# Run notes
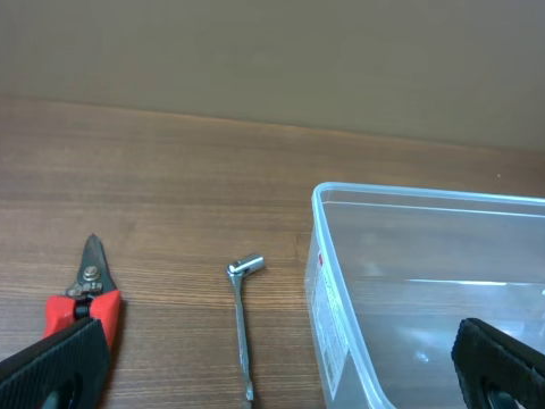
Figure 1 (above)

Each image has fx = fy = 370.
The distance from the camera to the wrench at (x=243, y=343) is 27 cm.
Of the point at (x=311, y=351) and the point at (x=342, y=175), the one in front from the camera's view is the point at (x=311, y=351).
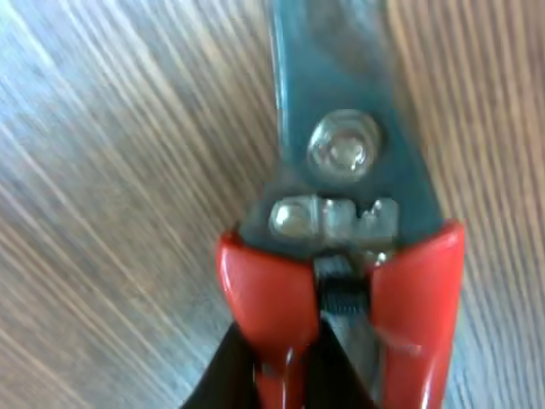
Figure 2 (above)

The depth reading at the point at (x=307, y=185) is 8 cm.
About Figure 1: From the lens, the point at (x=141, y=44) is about 54 cm away.
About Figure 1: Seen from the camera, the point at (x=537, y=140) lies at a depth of 66 cm.
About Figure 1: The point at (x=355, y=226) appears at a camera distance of 31 cm.
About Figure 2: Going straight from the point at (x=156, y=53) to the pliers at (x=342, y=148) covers 4 cm.
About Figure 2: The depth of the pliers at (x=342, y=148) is 7 cm.
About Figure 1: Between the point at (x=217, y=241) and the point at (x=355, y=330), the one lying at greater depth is the point at (x=217, y=241).
